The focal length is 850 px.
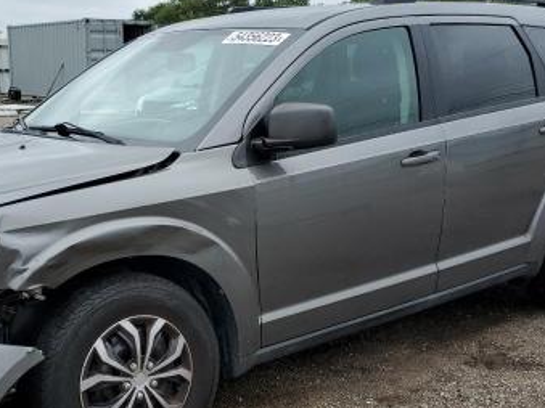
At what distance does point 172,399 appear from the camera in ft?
10.3

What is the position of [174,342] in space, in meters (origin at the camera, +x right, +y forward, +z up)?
(-0.36, 3.10, -0.51)

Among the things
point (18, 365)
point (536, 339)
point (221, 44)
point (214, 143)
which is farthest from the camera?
point (536, 339)

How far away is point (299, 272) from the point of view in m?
3.55

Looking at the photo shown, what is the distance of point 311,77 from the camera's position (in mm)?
3673

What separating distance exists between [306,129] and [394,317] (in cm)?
121

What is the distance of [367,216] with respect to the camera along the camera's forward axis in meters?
3.76

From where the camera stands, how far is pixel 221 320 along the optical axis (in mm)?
3388

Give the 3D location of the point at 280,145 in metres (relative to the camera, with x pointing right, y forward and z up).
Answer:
(0.03, 3.31, 0.23)

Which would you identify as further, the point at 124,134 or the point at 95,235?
the point at 124,134

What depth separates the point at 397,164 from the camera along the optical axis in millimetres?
3874

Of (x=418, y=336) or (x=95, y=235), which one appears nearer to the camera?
(x=95, y=235)

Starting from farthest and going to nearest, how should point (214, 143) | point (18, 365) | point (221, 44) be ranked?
point (221, 44) > point (214, 143) > point (18, 365)

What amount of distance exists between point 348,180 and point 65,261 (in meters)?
1.36

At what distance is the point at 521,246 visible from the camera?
4.63 metres

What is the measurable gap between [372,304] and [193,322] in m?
1.04

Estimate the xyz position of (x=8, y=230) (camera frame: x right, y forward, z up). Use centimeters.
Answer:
(-87, 274, -9)

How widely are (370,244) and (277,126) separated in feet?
2.67

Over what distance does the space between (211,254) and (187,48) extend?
126 cm

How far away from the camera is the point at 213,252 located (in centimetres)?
324

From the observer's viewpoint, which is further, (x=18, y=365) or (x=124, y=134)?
(x=124, y=134)

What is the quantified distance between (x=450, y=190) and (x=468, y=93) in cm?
54

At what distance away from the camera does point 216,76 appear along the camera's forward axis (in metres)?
3.72
